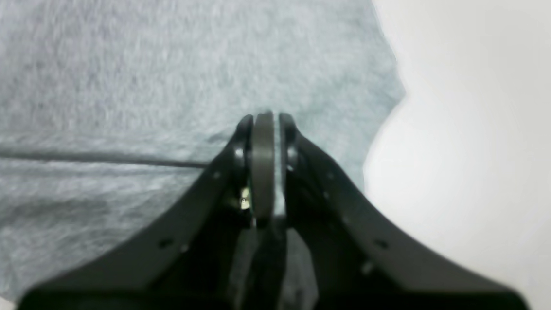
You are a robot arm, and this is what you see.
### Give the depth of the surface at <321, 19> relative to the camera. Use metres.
0.200 metres

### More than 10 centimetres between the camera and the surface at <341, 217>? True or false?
false

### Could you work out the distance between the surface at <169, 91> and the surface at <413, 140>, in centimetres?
17.3 centimetres

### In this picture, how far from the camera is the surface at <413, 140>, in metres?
0.185 metres

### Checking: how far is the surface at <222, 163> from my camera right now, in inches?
3.6 inches

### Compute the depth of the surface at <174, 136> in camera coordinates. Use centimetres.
17.1 centimetres

